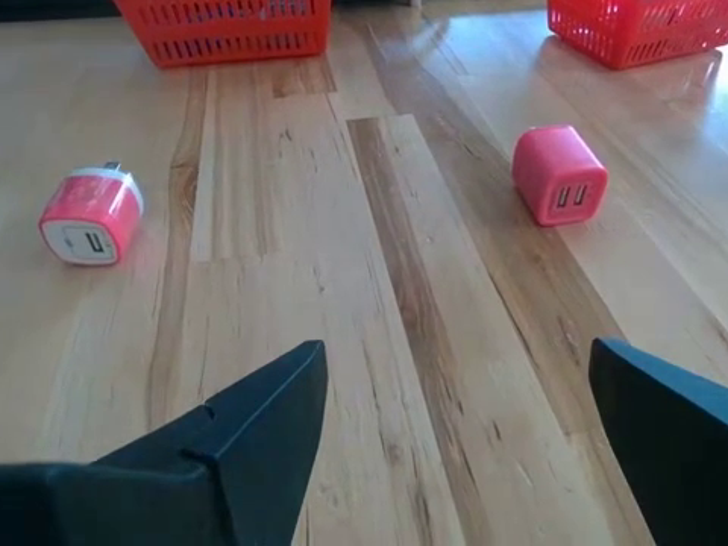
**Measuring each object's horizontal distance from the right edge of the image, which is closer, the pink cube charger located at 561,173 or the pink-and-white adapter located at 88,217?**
the pink cube charger

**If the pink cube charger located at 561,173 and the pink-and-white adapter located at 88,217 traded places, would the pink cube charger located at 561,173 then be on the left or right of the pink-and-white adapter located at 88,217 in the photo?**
left

